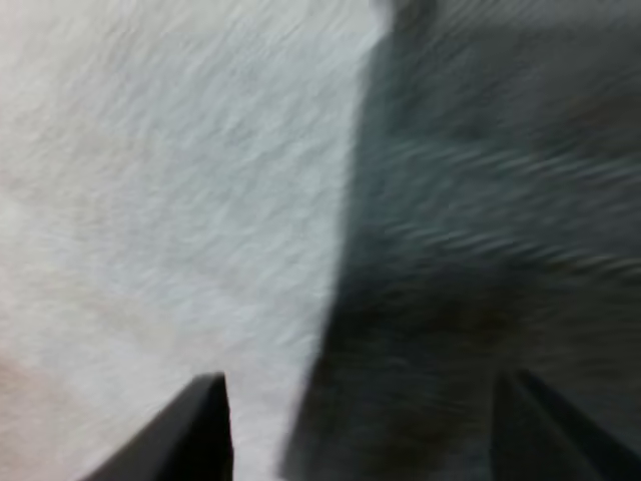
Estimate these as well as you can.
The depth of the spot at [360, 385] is 21.0 cm.
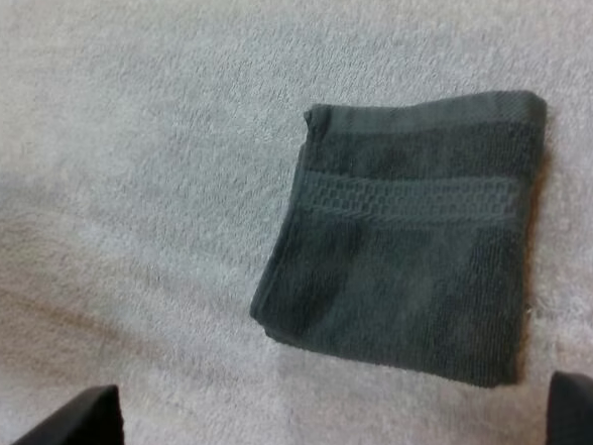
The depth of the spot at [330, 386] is 36.5 cm.
